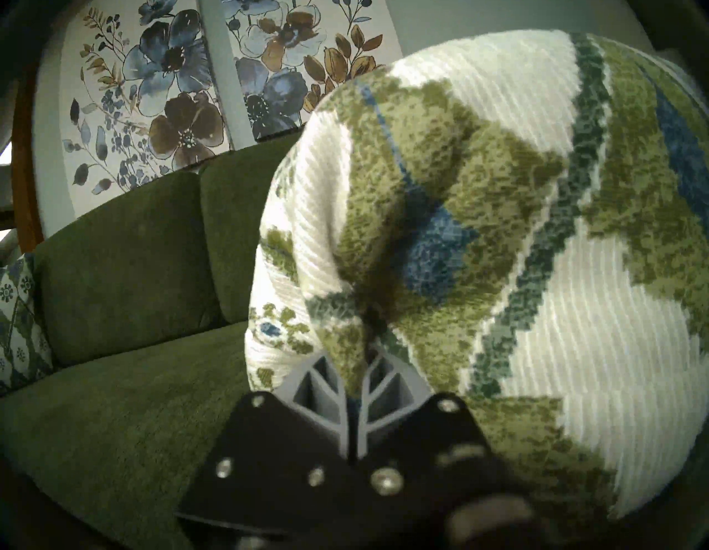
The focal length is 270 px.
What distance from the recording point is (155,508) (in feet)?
0.438

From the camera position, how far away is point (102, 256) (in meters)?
0.606

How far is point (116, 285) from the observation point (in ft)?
1.961

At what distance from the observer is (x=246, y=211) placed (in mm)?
628

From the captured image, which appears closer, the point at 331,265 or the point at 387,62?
the point at 331,265

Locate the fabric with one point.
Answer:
(499,230)

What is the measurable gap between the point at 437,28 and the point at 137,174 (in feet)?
4.342

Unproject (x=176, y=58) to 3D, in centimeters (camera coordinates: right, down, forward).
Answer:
(-68.7, -84.5, 83.7)

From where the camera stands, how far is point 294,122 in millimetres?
936

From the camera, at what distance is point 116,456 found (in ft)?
0.607

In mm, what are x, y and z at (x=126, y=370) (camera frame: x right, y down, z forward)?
(-402, 167, 412)

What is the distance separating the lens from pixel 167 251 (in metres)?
0.614

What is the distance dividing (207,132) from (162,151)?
0.202 meters

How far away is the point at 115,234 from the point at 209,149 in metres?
0.496

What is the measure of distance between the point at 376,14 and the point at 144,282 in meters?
1.188

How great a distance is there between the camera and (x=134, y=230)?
0.612m

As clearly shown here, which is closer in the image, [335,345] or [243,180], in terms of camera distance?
[335,345]

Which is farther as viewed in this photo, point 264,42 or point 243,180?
point 264,42
